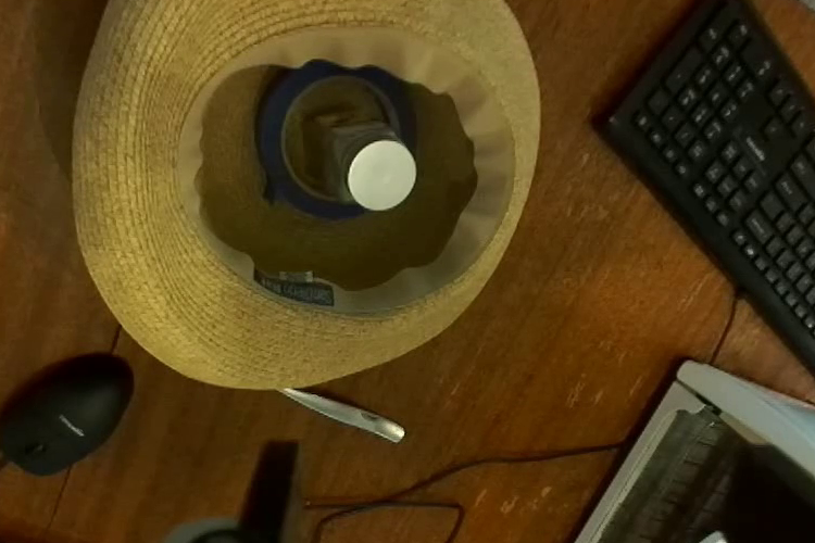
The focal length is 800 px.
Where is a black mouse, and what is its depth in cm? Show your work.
Pixel: (58, 419)
Edges: (4, 455), (130, 370)
Span in the image = √((130 − 4)² + (455 − 370)²) = 152 px
Actual span ≈ 10.7 cm
Depth = focal length × actual span / span in the image = 800 × 10.7 / 152 = 56.3 cm
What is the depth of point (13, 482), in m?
0.605
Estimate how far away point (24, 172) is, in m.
0.511
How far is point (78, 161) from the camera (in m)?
0.406
